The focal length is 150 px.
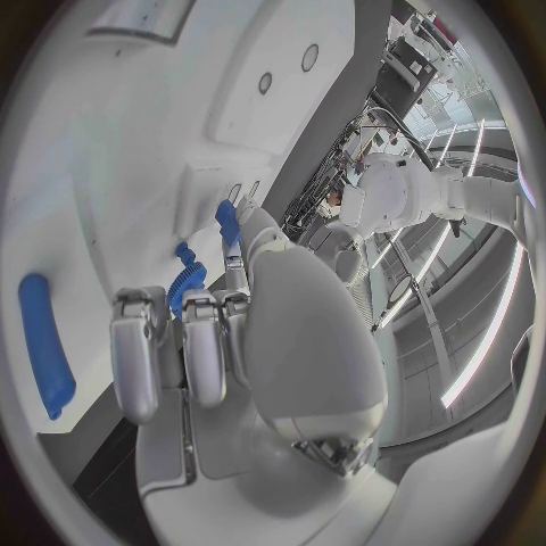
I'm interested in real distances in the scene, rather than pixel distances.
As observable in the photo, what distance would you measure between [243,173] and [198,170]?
2.22 inches

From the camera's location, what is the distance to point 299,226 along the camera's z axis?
0.719 metres

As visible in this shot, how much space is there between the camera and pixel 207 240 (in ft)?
0.573

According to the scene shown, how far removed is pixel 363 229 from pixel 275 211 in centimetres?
23.7

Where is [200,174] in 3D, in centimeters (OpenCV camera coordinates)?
(-4.6, -5.3, 9.1)

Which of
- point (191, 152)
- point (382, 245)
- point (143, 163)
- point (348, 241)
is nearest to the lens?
point (143, 163)

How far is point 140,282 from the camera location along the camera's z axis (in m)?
0.103

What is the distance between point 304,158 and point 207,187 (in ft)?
0.887

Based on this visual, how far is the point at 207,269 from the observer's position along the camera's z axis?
22.7 centimetres

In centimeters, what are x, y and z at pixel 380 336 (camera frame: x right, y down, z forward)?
(185.4, 84.1, 204.0)

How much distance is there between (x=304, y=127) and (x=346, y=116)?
28.3 cm

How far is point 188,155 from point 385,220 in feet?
0.850

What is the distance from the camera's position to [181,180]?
8.6cm

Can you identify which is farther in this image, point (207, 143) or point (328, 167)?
point (328, 167)

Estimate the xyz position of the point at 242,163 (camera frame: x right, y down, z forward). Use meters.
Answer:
(-0.022, -0.079, 0.124)

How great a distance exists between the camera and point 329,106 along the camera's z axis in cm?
19.2

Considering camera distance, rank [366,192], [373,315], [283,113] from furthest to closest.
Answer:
[373,315] > [366,192] > [283,113]

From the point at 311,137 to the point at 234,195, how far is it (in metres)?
0.201

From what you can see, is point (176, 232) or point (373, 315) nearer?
point (176, 232)

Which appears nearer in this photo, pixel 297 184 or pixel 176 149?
pixel 176 149

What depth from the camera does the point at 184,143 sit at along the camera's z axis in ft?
0.231

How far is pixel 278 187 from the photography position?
0.287 m

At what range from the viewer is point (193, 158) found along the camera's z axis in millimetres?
83
